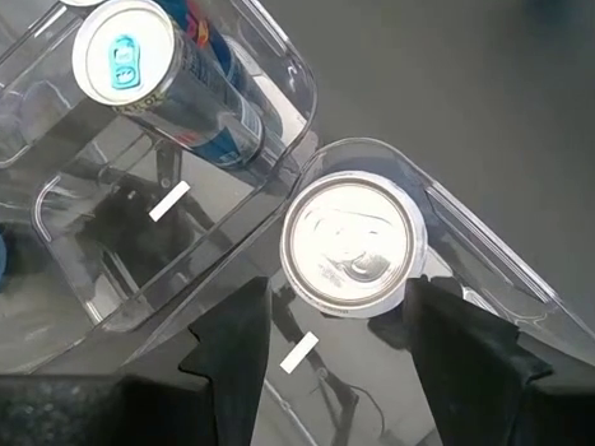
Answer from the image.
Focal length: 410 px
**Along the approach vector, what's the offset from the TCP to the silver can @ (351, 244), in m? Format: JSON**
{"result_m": 0.058}

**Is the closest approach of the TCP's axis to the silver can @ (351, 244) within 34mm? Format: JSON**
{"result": true}

